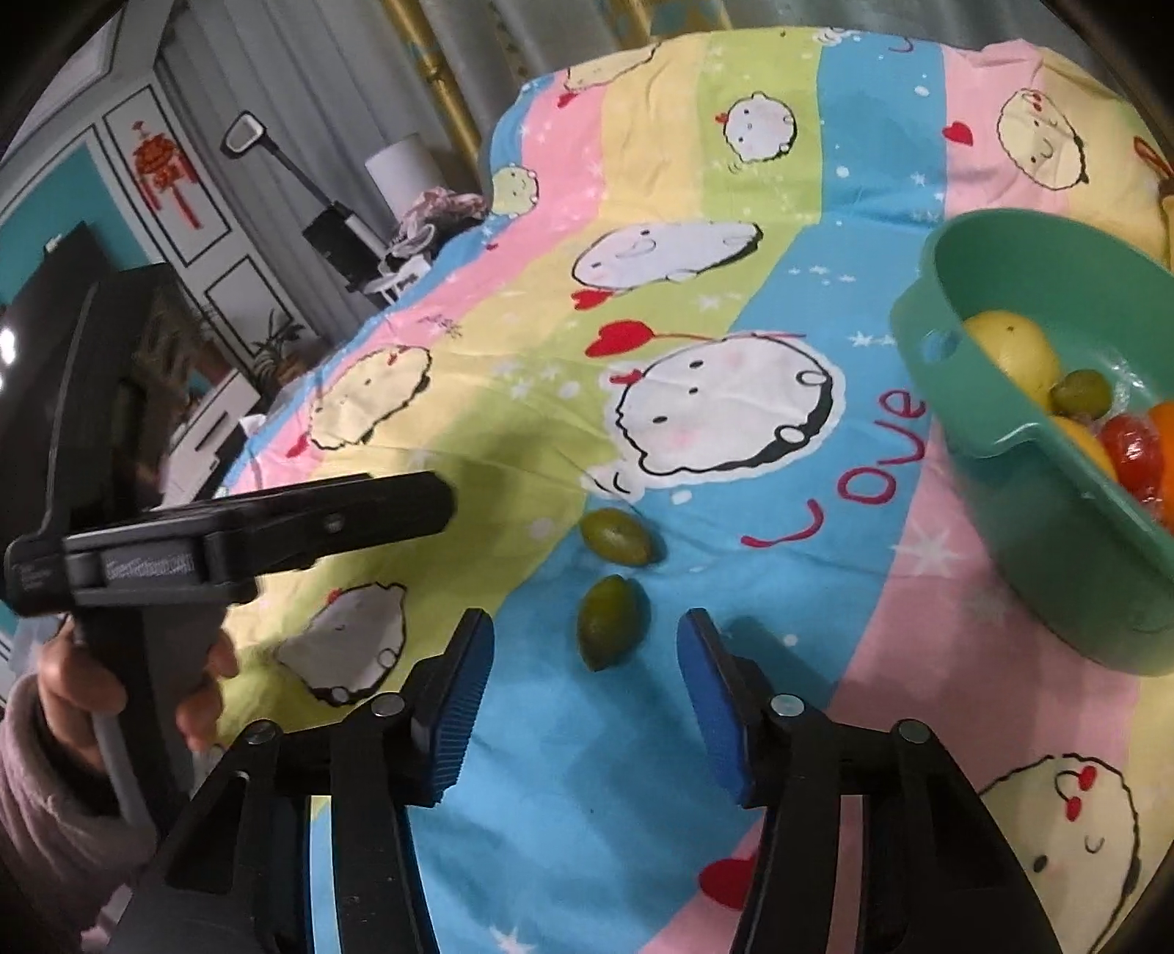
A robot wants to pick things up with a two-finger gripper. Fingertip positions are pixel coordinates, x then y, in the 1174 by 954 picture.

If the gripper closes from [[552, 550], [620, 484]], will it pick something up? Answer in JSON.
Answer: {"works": false, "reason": "slips"}

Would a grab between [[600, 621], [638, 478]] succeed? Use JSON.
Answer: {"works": false, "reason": "blocked"}

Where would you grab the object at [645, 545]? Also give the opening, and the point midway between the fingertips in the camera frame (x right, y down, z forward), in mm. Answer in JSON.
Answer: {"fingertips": [[539, 535], [712, 553]], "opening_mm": 70, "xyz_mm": [13, 16, 166]}

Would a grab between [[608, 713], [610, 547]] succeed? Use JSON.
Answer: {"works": false, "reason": "blocked"}

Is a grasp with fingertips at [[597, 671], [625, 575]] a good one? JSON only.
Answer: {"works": false, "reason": "slips"}

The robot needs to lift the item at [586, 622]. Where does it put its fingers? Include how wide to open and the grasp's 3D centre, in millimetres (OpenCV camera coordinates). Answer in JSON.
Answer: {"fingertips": [[556, 627], [672, 618]], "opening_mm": 40, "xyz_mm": [10, 40, 146]}

